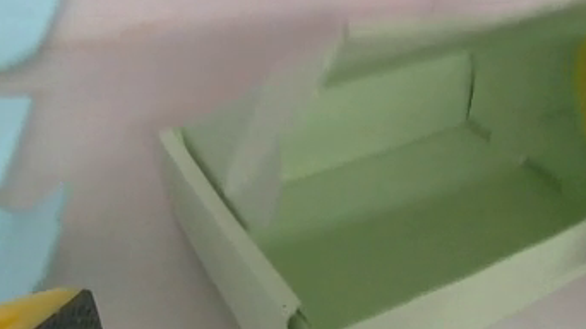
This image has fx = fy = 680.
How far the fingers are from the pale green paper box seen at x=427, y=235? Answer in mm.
181
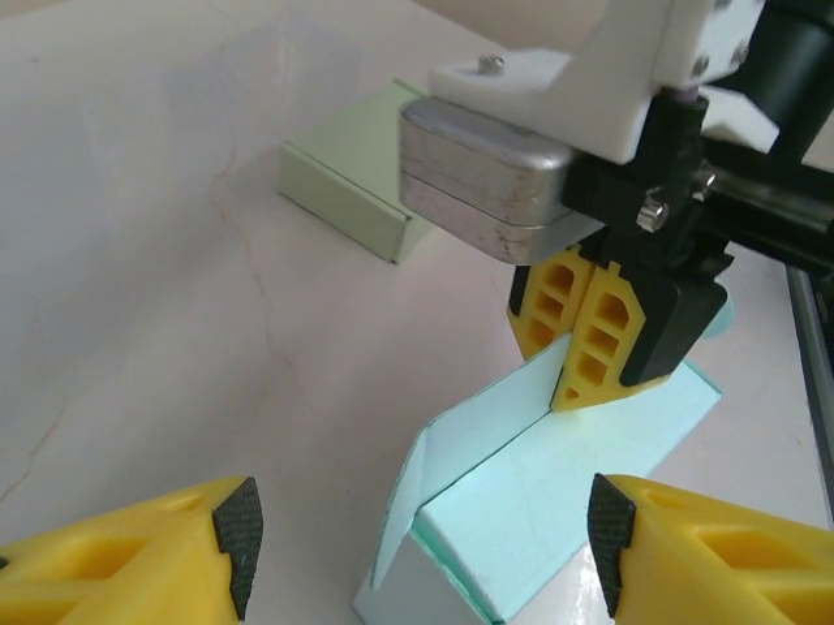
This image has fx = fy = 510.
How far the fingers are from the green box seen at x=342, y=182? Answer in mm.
273
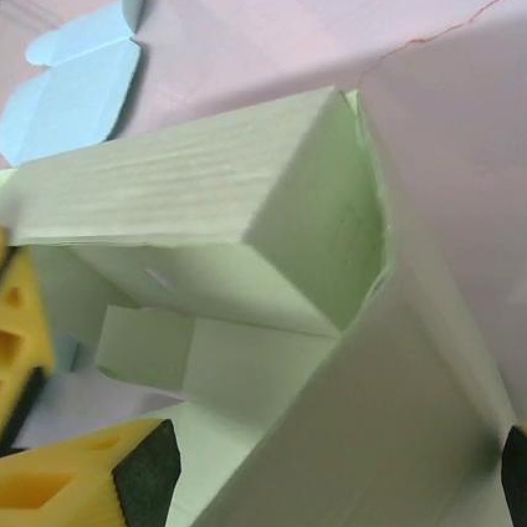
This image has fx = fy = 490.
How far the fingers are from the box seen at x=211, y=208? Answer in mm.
51
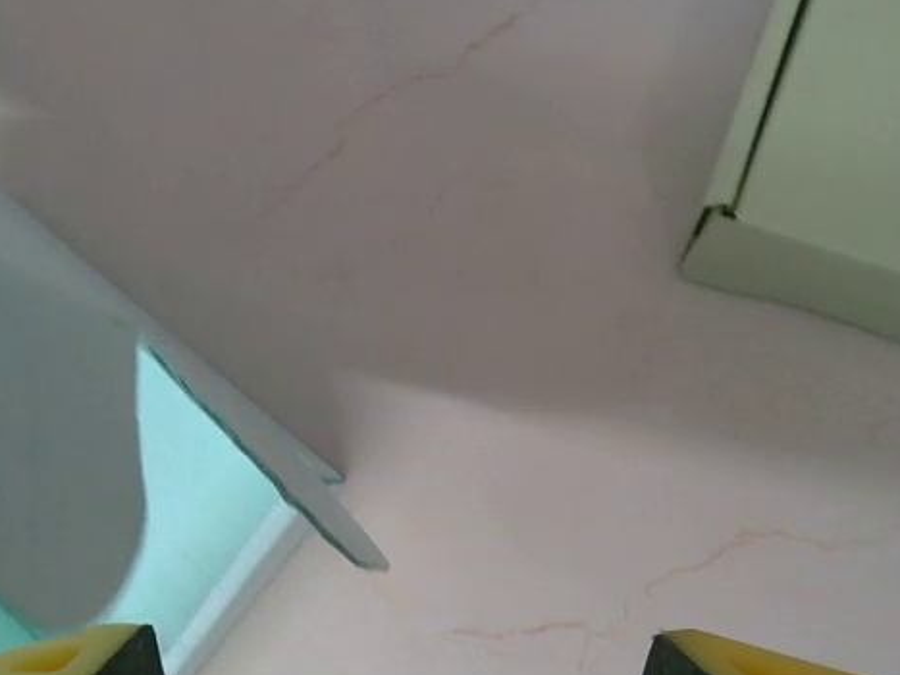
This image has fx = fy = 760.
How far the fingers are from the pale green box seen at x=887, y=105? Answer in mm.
166
